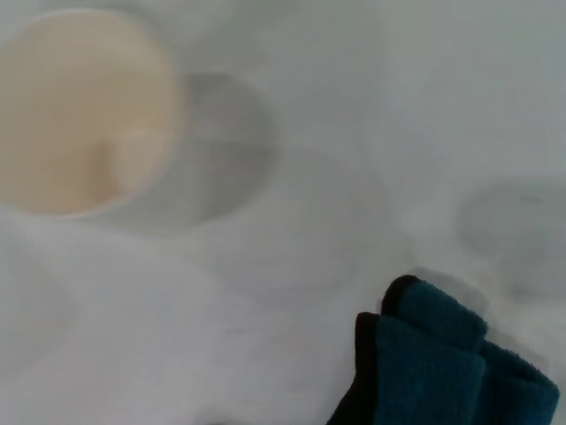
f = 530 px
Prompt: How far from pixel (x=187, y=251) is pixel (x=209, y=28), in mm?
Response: 110

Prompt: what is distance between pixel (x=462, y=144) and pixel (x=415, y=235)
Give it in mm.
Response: 47

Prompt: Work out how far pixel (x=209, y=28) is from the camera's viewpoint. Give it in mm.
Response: 265

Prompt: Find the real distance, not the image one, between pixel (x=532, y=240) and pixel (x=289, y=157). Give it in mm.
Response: 114

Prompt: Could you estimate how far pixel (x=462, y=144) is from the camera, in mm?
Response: 245

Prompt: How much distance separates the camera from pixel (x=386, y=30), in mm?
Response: 256

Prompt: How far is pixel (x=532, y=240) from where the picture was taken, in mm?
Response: 236

